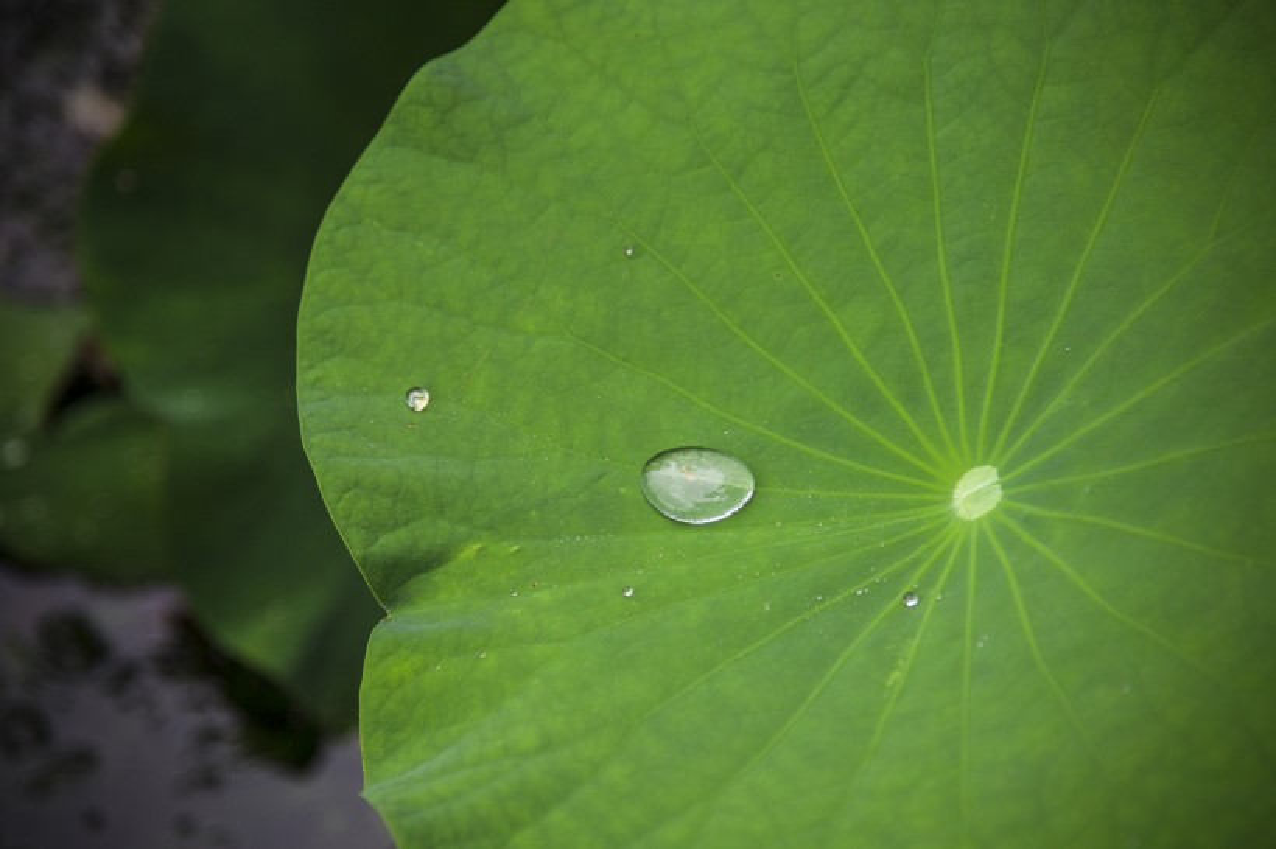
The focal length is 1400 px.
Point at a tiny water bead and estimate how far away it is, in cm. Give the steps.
Location: (696, 484)
Endpoints: (643, 481), (752, 489)
Apparent size = sqrt((752 - 643)^2 + (489 - 481)^2) = 109 px
True size: about 2.6 cm
Distance = focal length * true size / apparent size = 1400 * 2.6 / 109 = 33.4 cm
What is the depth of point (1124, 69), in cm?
32.4
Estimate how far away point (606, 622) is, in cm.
33.7
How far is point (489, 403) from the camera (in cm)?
33.4
